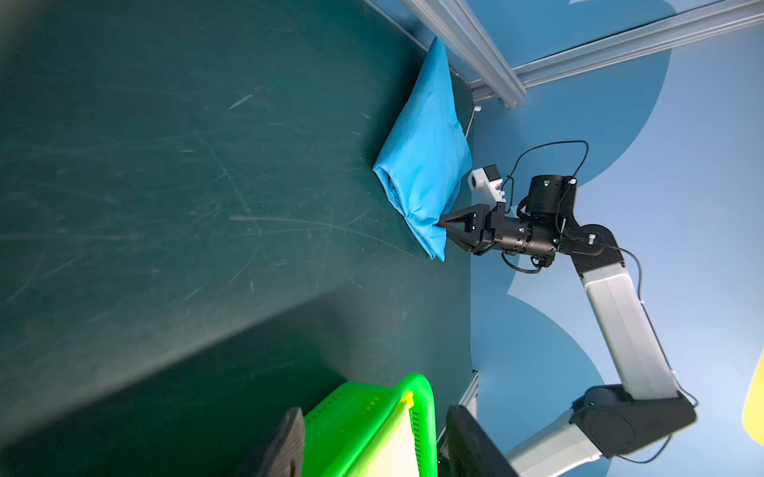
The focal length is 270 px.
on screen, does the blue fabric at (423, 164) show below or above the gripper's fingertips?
In the image, the blue fabric at (423, 164) is above the gripper's fingertips.

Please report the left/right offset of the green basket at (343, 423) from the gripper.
It comes to 0.032m to the left.

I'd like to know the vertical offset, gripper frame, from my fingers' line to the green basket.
Estimate: 0.159m down.

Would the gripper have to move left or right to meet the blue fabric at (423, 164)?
That's right.

